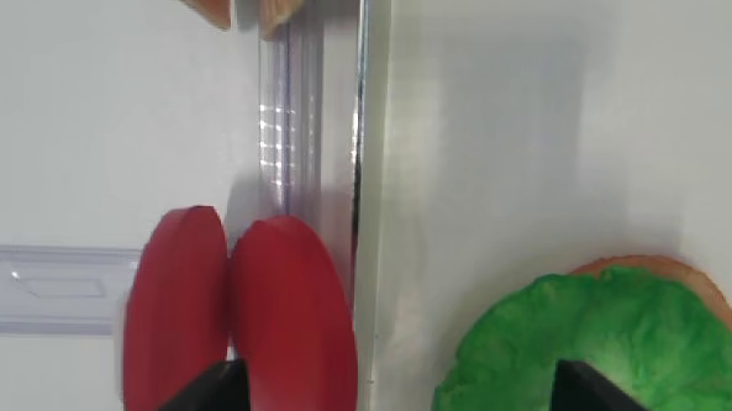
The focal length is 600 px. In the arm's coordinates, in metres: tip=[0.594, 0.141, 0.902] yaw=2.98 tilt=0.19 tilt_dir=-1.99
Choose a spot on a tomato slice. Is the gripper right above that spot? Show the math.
Tomato slice: at (291, 330)
Going straight down, the gripper lands at: (382, 259)
Error right in the image: about -0.028 m
Error up in the image: about -0.008 m
Image right, in the arm's axes = (cos(yaw), sin(yaw)) = (cos(2.98), sin(2.98)) = (-0.987, 0.161)
Image up, in the arm's axes = (-sin(yaw), cos(yaw)) = (-0.161, -0.987)
Move = error right * image right + error up * image up = -0.028 * (-0.987, 0.161) + (-0.008) * (-0.161, -0.987) = (0.029, 0.003) m
New position = tip + move = (0.594, 0.141) + (0.029, 0.003) = (0.623, 0.144) m
Distance to move = sqrt(0.029^2 + 0.003^2) = 0.029 m
Lined up (within 0.02 m)? 0.029 >= 0.02, so no
